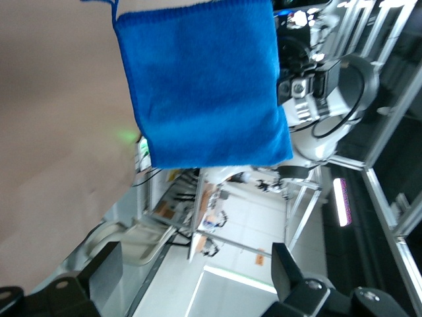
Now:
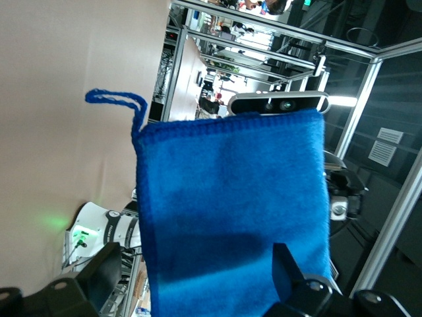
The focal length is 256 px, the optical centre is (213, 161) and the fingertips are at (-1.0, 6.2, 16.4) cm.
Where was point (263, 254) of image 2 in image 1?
[214, 111]
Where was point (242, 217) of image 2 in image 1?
[197, 83]
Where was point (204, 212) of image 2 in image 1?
[169, 79]
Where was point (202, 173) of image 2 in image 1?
[166, 50]
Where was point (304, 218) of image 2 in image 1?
[249, 86]
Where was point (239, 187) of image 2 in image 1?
[192, 60]
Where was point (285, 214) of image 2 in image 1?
[232, 82]
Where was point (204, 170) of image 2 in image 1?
[167, 48]
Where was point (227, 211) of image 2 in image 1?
[186, 79]
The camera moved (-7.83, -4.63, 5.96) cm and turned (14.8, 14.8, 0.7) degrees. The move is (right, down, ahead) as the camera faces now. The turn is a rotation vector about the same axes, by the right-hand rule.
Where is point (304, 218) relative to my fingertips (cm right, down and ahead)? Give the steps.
Same point in image 1: (249, 86)
Lens distortion: small
Without the rotation = (249, 86) rotated by (-14.8, -14.8, -0.7) degrees = (182, 155)
Disparity in x = 182 − 304 = -122 px
Pixels from centre = 182 − 213 = -31 px
Depth = (focal length × move right − pixels from centre × move ahead) ÷ disparity = (256 × (-7.83) − (-31) × 5.96) ÷ (-122) = (-2004.48 − (-184.76)) ÷ (-122) = -1819.72 ÷ (-122) = 14.9 cm
Right of the camera = (x − centre x) × depth ÷ focal length = (304 − 213) × 14.9 ÷ 256 = 5.3 cm
Down from the camera = (y − centre y) × depth ÷ focal length = (218 − 161) × 14.9 ÷ 256 = 3.3 cm
Offset = (right, down, depth) − fingertips = (5.3, 3.3, 14.9) − (-1.0, 6.2, 16.4) = (6.3, -2.9, -1.5) cm
Would closing now pinch that exact spot? no
